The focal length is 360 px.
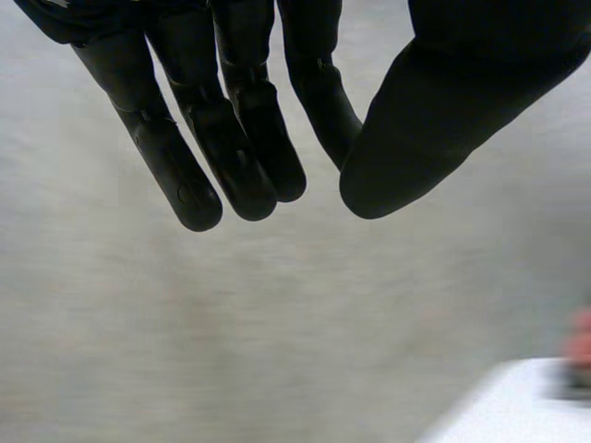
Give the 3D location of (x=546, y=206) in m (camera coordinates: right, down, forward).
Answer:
(0.817, -0.060, 1.175)

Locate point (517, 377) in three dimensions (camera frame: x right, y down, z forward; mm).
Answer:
(477, 331, 774)

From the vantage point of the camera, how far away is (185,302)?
63.2 centimetres

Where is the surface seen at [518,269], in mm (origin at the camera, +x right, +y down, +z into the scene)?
(622, 127, 1008)

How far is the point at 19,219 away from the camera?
23.04 inches

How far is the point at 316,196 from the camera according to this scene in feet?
2.699

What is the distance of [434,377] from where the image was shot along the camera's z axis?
2.534 feet

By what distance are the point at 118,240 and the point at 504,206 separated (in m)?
1.046

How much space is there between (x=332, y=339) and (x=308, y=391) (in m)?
0.109

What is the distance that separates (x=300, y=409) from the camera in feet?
2.097

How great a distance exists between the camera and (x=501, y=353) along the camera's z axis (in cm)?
87.5

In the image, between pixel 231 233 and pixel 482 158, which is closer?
pixel 231 233

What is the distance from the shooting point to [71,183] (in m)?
0.636

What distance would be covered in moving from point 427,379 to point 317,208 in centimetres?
43.5

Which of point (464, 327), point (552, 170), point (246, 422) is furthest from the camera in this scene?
point (552, 170)

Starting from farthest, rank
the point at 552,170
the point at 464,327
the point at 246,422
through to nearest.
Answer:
the point at 552,170
the point at 464,327
the point at 246,422

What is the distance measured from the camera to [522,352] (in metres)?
0.903

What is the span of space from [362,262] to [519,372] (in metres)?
0.422

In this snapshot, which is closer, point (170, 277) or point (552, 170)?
point (170, 277)

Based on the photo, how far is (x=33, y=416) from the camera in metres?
0.501

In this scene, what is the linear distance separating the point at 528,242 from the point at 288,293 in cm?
79.6

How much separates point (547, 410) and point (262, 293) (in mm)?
533

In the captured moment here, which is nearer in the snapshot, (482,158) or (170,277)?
(170,277)
